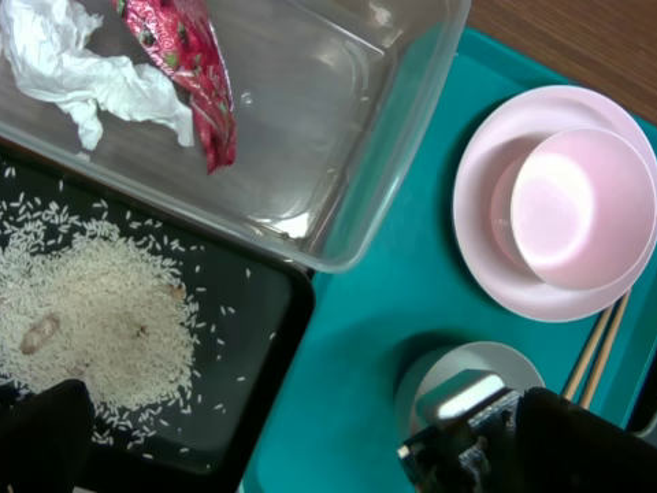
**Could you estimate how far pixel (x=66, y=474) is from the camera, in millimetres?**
About 83 millimetres.

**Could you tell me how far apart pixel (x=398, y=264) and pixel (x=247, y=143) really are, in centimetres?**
About 15.0 centimetres.

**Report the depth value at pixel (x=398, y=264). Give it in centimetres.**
About 35.5 centimetres.

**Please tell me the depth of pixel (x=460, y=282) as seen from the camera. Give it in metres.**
About 0.366 metres.

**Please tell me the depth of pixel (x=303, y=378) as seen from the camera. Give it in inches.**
About 13.5 inches.

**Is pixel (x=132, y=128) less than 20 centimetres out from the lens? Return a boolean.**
False

